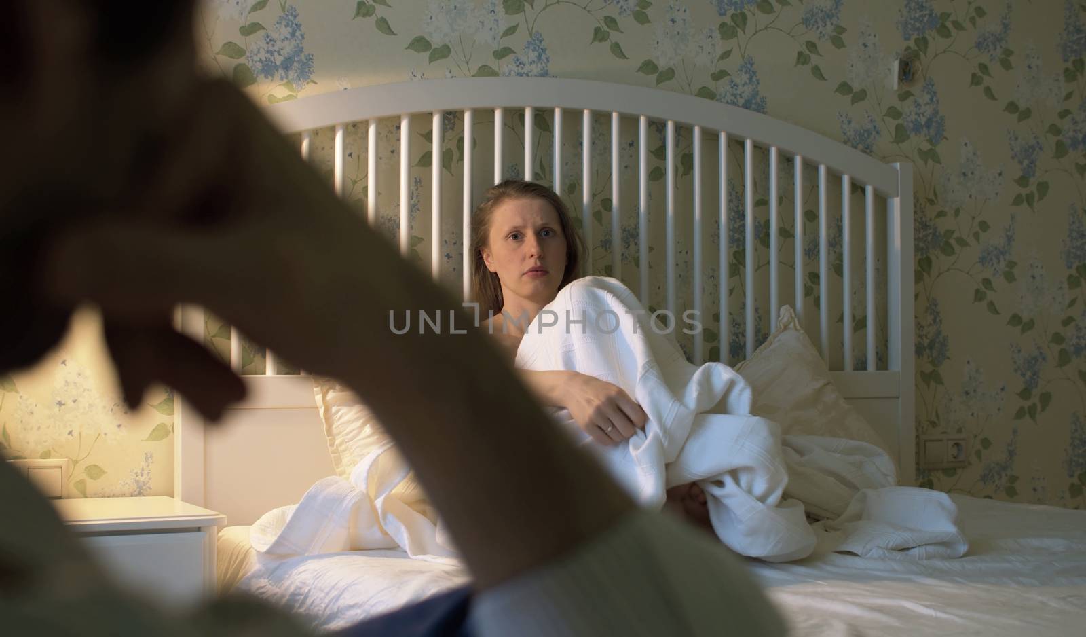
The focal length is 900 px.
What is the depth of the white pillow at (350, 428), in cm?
187.3
